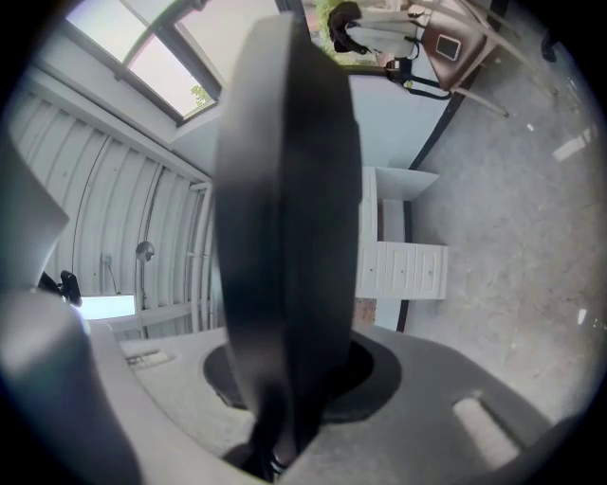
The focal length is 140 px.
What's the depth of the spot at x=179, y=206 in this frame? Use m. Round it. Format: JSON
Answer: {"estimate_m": 1.60}
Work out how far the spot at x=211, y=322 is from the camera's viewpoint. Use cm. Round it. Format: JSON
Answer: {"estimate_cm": 172}
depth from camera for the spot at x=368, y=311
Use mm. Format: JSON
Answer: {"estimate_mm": 1492}
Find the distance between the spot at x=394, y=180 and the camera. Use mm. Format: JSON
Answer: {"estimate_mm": 1118}
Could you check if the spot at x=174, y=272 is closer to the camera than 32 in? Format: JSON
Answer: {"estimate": false}
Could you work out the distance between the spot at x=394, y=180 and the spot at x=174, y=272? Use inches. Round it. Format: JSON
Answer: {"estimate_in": 113}
